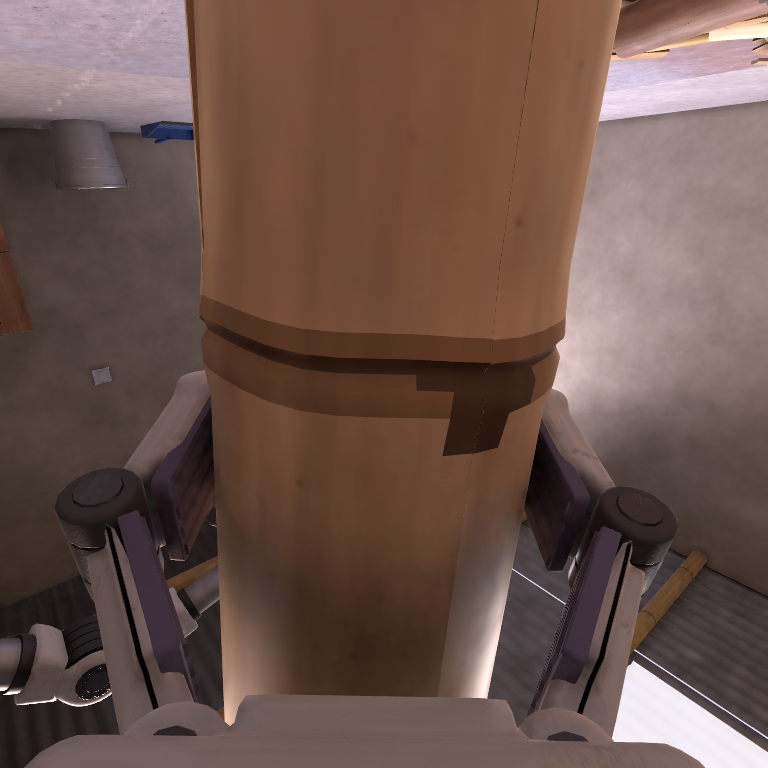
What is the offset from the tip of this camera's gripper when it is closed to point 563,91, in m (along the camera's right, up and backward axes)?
(0.030, 0.056, 0.063)

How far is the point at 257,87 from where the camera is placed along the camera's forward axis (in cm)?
7.1

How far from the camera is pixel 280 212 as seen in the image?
0.242 feet

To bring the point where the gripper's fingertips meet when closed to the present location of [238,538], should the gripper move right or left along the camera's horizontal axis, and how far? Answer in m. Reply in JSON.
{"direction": "left", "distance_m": 0.027}

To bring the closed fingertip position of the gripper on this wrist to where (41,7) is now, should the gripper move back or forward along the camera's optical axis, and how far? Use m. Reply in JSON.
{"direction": "forward", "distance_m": 0.661}

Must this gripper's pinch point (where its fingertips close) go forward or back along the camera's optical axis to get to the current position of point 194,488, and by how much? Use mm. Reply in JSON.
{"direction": "back", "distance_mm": 27}

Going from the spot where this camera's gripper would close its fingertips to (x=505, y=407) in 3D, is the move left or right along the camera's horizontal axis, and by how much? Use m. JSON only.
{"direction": "right", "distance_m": 0.025}

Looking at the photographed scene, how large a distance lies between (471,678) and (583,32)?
0.128 metres

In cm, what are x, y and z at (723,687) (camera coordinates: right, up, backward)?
(148.1, -132.4, -211.6)

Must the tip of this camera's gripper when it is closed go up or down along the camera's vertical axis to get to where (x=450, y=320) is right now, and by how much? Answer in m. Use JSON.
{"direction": "up", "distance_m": 0.022}

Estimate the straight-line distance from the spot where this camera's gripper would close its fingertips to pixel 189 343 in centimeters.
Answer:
300.1

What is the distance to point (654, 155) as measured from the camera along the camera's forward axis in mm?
2432

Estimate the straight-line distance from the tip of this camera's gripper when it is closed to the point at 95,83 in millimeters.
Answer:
1685

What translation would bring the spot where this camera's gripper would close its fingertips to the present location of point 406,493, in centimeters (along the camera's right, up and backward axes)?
(0.7, -0.7, 5.0)

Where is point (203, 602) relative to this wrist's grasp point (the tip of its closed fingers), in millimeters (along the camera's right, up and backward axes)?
(-294, -348, -663)

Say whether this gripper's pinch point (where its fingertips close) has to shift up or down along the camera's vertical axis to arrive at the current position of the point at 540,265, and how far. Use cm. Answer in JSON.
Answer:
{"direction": "up", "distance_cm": 3.2}

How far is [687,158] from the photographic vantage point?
7.635 ft

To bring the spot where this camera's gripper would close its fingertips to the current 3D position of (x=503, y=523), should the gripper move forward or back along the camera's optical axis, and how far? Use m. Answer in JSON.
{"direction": "back", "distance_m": 0.035}
